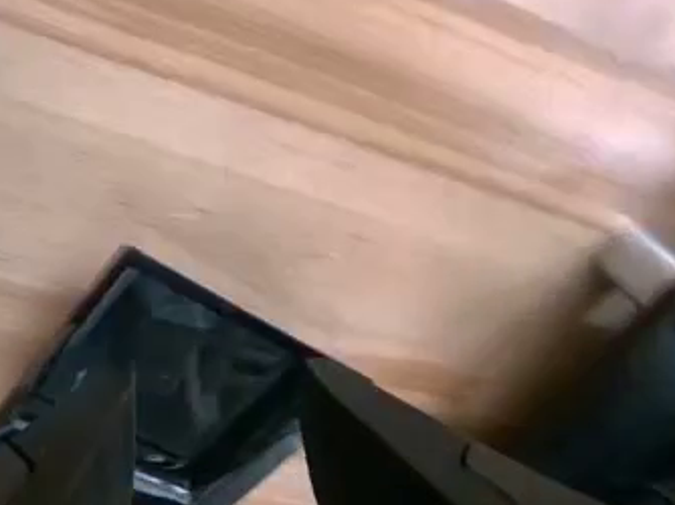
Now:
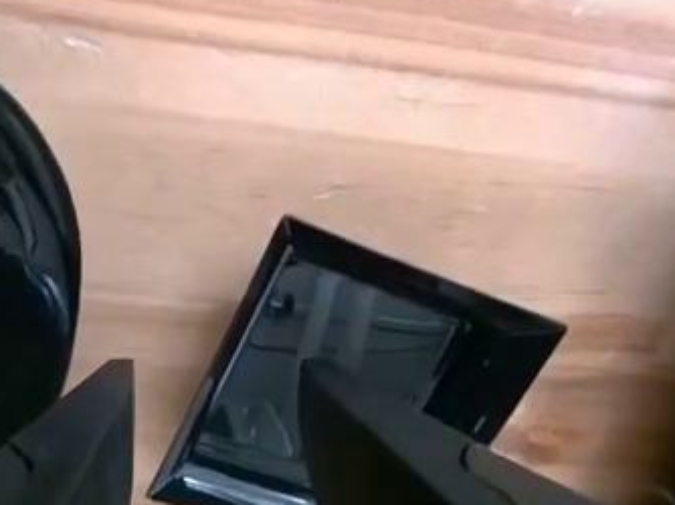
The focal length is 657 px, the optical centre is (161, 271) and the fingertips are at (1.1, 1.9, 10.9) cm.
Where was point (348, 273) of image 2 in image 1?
[188, 296]
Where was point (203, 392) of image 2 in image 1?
[39, 364]
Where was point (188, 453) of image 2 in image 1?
[19, 411]
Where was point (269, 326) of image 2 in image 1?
[102, 328]
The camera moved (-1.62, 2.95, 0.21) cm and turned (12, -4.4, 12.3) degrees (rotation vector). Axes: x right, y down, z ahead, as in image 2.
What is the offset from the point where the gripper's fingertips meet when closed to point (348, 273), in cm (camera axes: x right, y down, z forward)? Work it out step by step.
In image 1: (188, 296)
Lens distortion: small
With the camera's turn undone = (188, 296) rotated by (-12, 4.4, -12.3) degrees = (260, 424)
Shift in y = 424 - 273 = 151 px
Pixels from centre = 424 - 271 = 153 px
Depth = (focal length × move down - pixels from centre × move ahead) / shift = (657 × 2.95 - 153 × 0.21) / 151 = (1938.15 - 32.13) / 151 = 1906.02 / 151 = 12.6 cm
Right of the camera = (x - centre x) × depth / focal length = (348 - 161) × 12.6 / 657 = 3.6 cm
Down from the camera = (y - centre y) × depth / focal length = (273 - 271) × 12.6 / 657 = 0.0 cm
From the fingertips = (right, down, depth) - fingertips = (3.6, 0.0, 12.6) - (1.1, 1.9, 10.9) = (2.5, -1.9, 1.7) cm
Between the fingers? no
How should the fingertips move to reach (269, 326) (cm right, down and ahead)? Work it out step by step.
In image 1: (102, 328)
Lens distortion: small
With the camera's turn undone = (102, 328) rotated by (-12, 4.4, -12.3) degrees = (180, 476)
Shift in y = 476 - 326 = 150 px
Pixels from centre = 476 - 271 = 205 px
Depth = (focal length × move down - pixels from centre × move ahead) / shift = (657 × 2.95 - 205 × 0.21) / 150 = (1938.15 - 43.05) / 150 = 1895.1 / 150 = 12.6 cm
Right of the camera = (x - centre x) × depth / focal length = (269 - 161) × 12.6 / 657 = 2.1 cm
Down from the camera = (y - centre y) × depth / focal length = (326 - 271) × 12.6 / 657 = 1.1 cm
From the fingertips = (right, down, depth) - fingertips = (2.1, 1.1, 12.6) - (1.1, 1.9, 10.9) = (1.0, -0.8, 1.7) cm
Between the fingers? no
